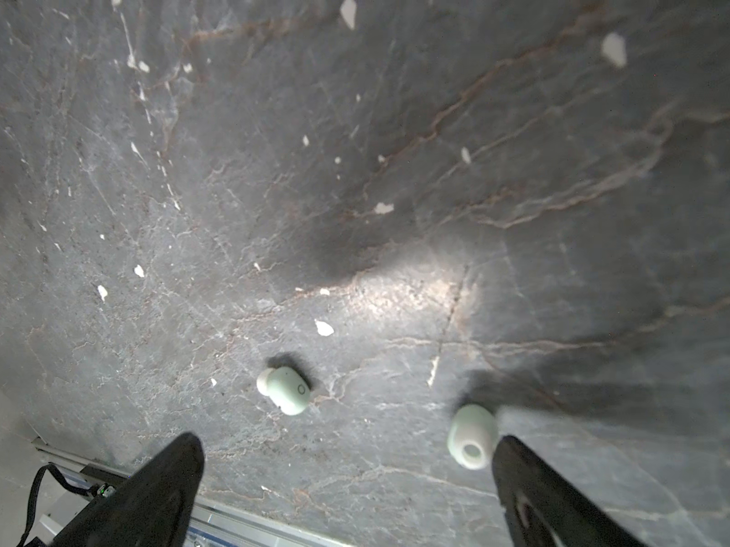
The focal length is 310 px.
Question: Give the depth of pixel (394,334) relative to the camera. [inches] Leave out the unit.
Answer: 4.5

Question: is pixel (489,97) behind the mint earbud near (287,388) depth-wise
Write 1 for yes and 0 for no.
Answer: 0

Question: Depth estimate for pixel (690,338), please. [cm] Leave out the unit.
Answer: 8.1

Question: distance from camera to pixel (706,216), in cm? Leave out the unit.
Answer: 7.1

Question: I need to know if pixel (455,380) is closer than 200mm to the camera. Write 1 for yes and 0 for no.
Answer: 1

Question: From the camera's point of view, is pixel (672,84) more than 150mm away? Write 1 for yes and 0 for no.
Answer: 0

